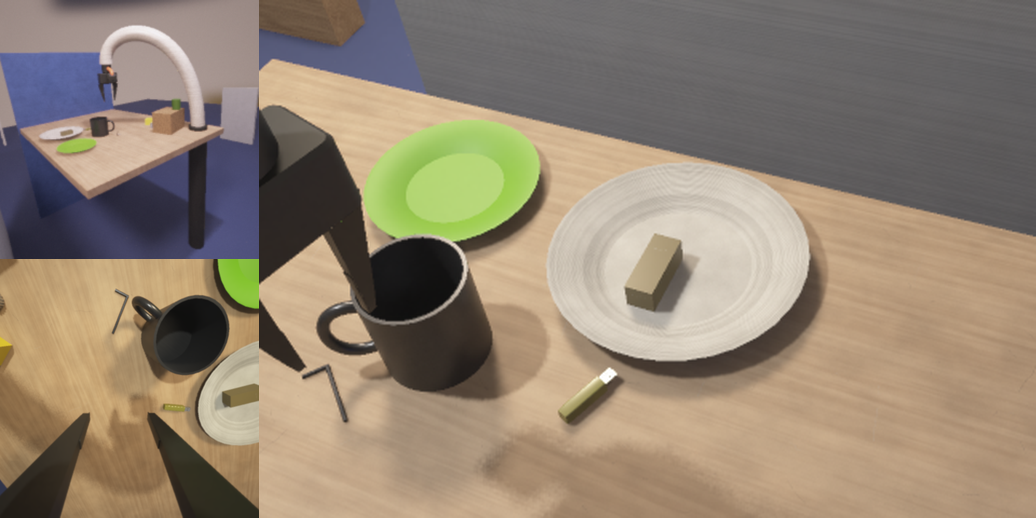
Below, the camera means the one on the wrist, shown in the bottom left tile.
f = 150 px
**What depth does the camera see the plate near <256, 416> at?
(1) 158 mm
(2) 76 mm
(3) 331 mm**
3

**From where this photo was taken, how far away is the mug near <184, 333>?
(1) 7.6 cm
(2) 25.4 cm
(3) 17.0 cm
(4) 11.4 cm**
2

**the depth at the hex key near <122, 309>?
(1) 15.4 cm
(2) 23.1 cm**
2

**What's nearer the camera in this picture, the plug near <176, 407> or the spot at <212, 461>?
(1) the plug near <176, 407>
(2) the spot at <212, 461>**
1

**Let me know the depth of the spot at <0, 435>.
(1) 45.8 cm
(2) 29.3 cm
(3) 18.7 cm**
2

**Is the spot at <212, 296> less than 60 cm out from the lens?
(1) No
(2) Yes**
2

